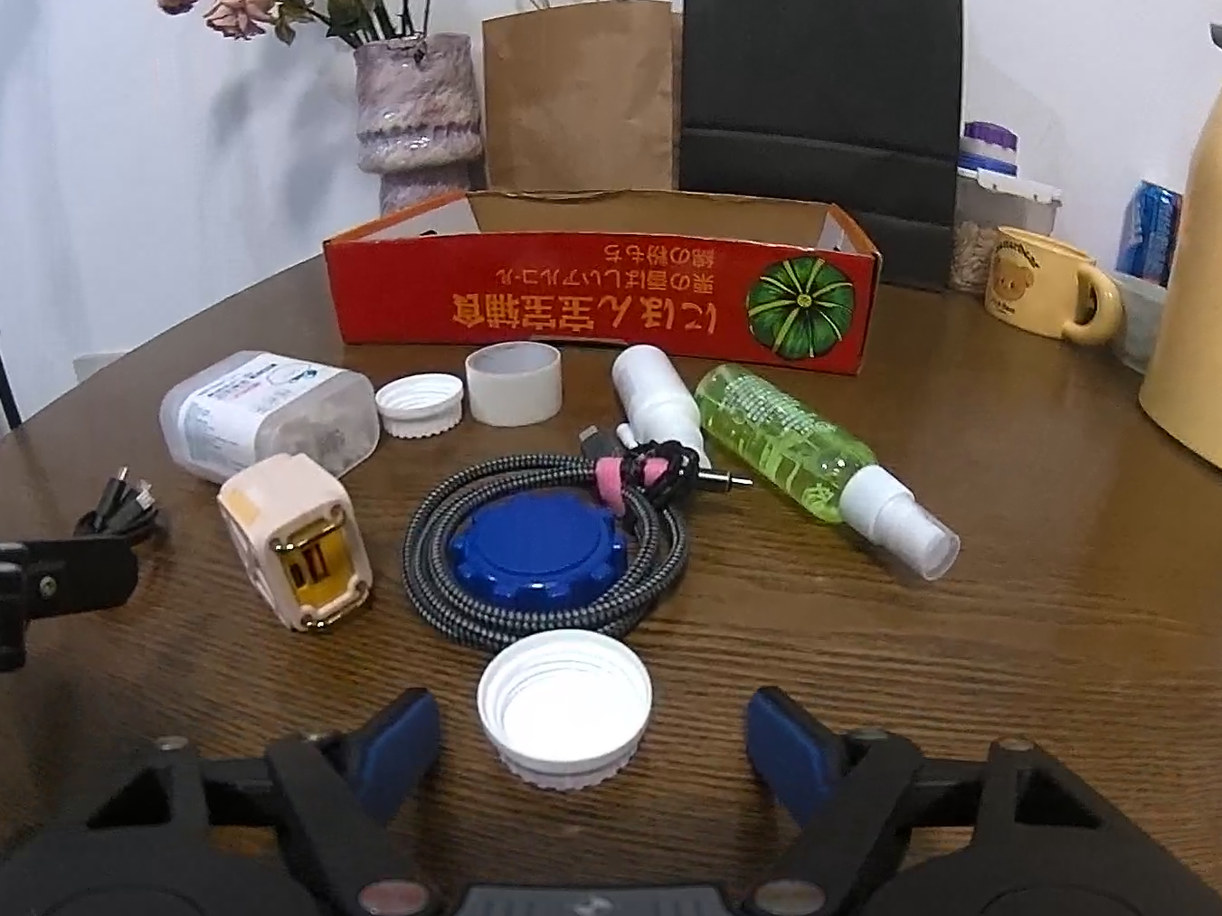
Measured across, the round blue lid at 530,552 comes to 5.4 cm.
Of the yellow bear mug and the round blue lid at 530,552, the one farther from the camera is the yellow bear mug.
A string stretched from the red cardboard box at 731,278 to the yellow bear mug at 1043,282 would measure 31.8 cm.
